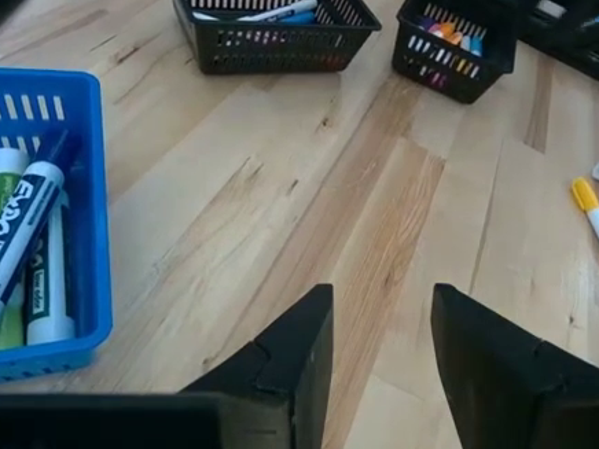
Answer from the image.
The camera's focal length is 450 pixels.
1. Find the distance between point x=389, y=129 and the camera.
Somewhere near 36.8 centimetres.
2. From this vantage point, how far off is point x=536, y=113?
About 44.3 centimetres from the camera.
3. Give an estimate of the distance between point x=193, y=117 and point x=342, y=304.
My estimate is 17.2 centimetres.
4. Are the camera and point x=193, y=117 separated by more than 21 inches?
no
